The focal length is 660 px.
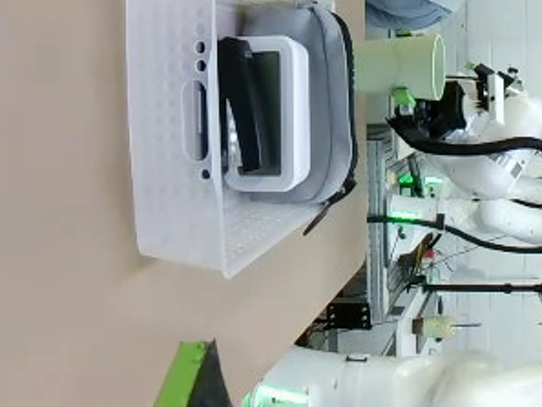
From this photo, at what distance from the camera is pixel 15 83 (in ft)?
1.133

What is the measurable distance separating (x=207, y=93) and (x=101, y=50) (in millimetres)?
77

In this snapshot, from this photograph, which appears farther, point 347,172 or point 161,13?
point 347,172

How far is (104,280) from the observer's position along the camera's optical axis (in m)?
0.435

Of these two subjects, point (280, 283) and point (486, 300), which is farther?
point (486, 300)

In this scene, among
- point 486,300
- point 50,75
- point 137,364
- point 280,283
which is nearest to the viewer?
point 50,75

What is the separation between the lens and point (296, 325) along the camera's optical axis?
80.4cm

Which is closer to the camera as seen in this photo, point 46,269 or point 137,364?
point 46,269

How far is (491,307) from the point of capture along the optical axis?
3.511 m

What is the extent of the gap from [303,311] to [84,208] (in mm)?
466

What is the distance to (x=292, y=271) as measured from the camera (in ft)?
2.580

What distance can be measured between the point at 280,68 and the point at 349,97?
0.276 feet

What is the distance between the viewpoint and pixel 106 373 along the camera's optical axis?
0.436 m

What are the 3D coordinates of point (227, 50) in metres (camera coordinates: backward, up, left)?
(-0.540, 0.126, 0.038)

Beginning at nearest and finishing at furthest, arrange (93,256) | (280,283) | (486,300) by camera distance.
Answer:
(93,256) < (280,283) < (486,300)

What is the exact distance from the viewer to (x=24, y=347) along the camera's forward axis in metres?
0.359

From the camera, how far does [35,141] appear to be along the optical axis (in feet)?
1.201

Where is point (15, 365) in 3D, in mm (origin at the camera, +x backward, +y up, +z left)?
(-352, -93, 146)

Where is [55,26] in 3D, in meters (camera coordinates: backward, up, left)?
(-0.372, 0.102, 0.130)

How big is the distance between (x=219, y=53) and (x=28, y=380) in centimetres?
30.4

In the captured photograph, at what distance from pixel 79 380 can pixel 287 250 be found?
0.390 meters

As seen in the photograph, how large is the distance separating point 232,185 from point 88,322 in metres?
0.222

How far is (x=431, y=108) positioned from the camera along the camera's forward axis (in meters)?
0.914
